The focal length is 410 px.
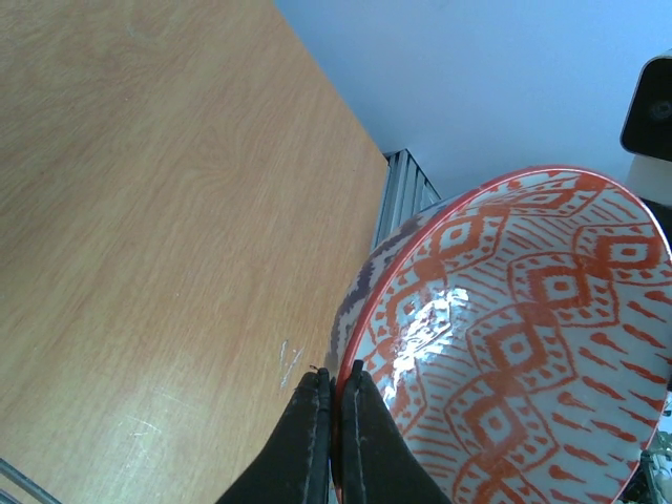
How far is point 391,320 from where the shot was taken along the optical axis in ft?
0.440

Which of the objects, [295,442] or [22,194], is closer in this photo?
[295,442]

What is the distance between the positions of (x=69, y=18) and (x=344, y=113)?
13.54 inches

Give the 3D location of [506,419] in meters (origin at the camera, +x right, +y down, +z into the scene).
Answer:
(0.059, 0.058, 0.138)

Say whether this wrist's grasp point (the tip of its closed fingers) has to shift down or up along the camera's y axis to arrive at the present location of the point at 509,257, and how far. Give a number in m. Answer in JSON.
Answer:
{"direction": "up", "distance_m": 0.031}

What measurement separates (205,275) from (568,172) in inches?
10.35

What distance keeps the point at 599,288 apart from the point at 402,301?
0.066 meters

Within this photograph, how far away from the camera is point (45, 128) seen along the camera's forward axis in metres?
0.247

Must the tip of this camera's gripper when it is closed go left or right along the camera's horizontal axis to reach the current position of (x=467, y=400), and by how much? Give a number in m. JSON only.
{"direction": "right", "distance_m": 0.046}

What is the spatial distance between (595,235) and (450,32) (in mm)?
479

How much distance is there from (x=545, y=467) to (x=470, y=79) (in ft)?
1.766

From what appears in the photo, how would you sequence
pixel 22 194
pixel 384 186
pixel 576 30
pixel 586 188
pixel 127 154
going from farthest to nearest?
pixel 384 186 > pixel 576 30 > pixel 127 154 > pixel 22 194 > pixel 586 188

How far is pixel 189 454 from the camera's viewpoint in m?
0.268

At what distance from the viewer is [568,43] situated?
49.8 cm

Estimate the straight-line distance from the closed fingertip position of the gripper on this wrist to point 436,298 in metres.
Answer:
0.061

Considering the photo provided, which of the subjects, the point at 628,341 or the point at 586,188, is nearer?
the point at 586,188

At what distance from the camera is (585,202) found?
0.118 meters

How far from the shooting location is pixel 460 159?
2.206 ft

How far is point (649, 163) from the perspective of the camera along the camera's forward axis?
0.613 feet

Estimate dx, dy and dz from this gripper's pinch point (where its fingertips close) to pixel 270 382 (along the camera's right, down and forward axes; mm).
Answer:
(-52, 76, 242)

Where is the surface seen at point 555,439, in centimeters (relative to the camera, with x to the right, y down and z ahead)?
(7.4, 6.3, 13.5)

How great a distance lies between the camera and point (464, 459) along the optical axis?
5.21 inches

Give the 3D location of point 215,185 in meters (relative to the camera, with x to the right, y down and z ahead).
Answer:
(-0.098, -0.053, 0.343)

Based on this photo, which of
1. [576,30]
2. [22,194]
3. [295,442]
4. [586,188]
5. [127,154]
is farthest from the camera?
[576,30]

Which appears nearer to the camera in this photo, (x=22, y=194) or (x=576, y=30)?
(x=22, y=194)

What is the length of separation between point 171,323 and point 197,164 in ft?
0.430

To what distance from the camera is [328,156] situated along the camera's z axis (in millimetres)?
496
